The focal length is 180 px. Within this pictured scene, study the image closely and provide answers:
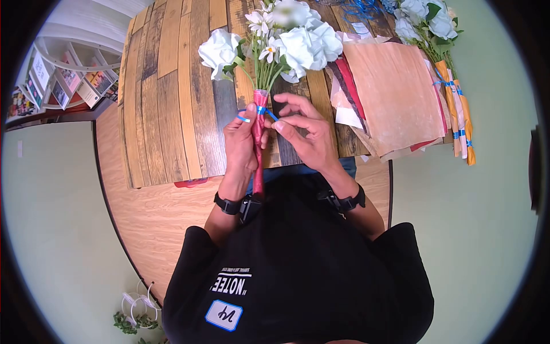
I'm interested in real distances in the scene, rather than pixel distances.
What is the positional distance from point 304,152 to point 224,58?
0.209 m

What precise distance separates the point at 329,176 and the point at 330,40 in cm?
25.0

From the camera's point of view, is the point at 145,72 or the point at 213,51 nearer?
the point at 213,51

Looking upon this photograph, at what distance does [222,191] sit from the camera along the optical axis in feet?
1.122

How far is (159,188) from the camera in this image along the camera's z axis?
1.311 meters

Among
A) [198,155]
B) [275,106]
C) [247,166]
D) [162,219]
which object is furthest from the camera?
[162,219]

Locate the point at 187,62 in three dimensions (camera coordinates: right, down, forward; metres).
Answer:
(-0.240, -0.299, 0.382)

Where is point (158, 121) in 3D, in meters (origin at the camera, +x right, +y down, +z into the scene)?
(-0.331, -0.141, 0.420)

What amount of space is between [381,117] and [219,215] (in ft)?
1.383

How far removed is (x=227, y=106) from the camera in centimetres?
38.7

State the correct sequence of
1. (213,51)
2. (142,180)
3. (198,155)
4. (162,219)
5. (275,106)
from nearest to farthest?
(213,51) < (275,106) < (198,155) < (142,180) < (162,219)

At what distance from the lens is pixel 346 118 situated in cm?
34.4

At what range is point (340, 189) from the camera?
0.325 metres

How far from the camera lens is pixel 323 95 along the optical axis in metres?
0.353

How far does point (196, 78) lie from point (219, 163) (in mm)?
237

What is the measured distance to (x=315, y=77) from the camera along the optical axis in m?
0.349

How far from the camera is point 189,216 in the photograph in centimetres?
131.6

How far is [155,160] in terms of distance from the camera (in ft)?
1.446

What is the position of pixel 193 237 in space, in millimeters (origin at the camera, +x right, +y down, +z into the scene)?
(-150, 127, 293)

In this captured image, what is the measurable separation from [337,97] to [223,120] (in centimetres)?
26.4

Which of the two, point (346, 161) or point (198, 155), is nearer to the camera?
point (198, 155)

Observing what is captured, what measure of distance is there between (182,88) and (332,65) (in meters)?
0.383

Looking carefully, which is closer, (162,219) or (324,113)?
(324,113)
